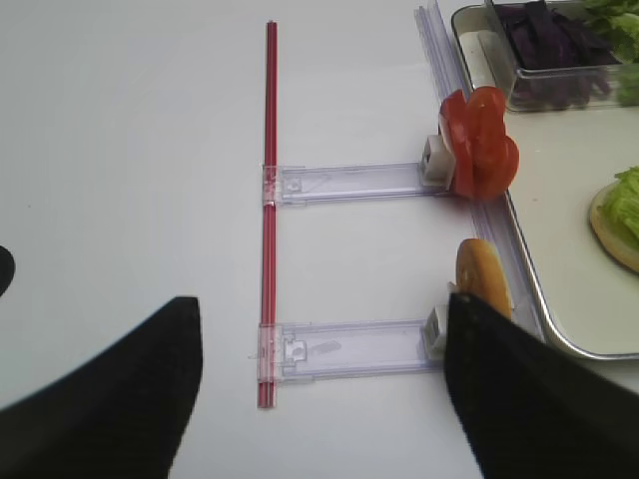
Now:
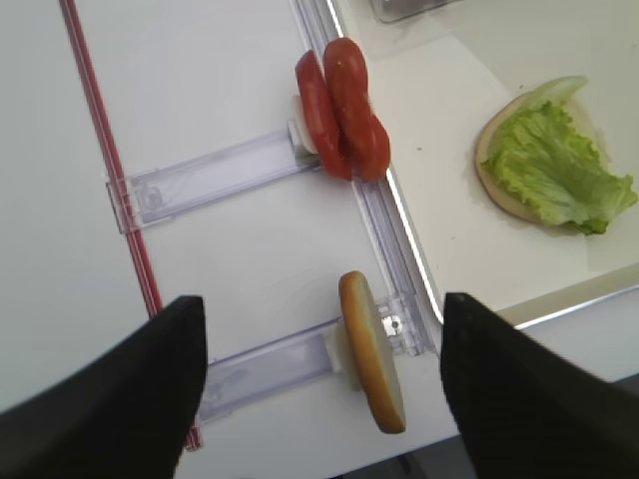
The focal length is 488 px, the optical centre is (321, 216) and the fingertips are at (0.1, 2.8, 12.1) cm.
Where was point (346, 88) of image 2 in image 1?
[483, 122]
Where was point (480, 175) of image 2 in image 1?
[594, 227]
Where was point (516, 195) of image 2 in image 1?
[630, 233]
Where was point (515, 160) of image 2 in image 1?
[631, 205]
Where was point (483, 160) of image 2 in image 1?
[600, 205]
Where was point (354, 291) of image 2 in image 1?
[482, 250]
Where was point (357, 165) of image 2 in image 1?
[480, 183]
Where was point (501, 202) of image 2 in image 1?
[614, 250]
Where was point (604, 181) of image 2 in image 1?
out of view
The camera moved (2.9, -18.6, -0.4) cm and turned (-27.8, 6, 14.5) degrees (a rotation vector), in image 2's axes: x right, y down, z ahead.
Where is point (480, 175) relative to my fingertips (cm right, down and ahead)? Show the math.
Match in image 1: (594, 227)
Lens distortion: small
Corrected for the turn = (594, 227) rotated by (27.8, -6, -14.5) degrees = (527, -92)
Disparity in y = -92 - 175 = -267 px
Pixels from centre = -92 - 216 = -308 px
Depth = (focal length · move down - pixels from centre · move ahead) / disparity = (488 · (-18.6) - (-308) · (-0.4)) / (-267) = (-9076.8 - 123.2) / (-267) = -9200 / (-267) = 34.5 cm
Right of the camera = (x - centre x) · depth / focal length = (480 - 321) · 34.5 / 488 = 11.2 cm
Down from the camera = (y - centre y) · depth / focal length = (175 - 216) · 34.5 / 488 = -2.9 cm
From the fingertips = (right, down, depth) - fingertips = (11.2, -2.9, 34.5) - (0.1, 2.8, 12.1) = (11.1, -5.7, 22.4) cm
Between the fingers? no
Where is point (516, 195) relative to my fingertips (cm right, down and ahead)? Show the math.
Match in image 1: (630, 233)
Lens distortion: small
Corrected for the turn = (630, 233) rotated by (27.8, -6, -14.5) degrees = (564, -94)
Disparity in y = -94 - 195 = -289 px
Pixels from centre = -94 - 216 = -310 px
Depth = (focal length · move down - pixels from centre · move ahead) / disparity = (488 · (-18.6) - (-310) · (-0.4)) / (-289) = (-9076.8 - 124) / (-289) = -9200.8 / (-289) = 31.8 cm
Right of the camera = (x - centre x) · depth / focal length = (516 - 321) · 31.8 / 488 = 12.7 cm
Down from the camera = (y - centre y) · depth / focal length = (195 - 216) · 31.8 / 488 = -1.4 cm
From the fingertips = (right, down, depth) - fingertips = (12.7, -1.4, 31.8) - (0.1, 2.8, 12.1) = (12.6, -4.2, 19.7) cm
Between the fingers? no
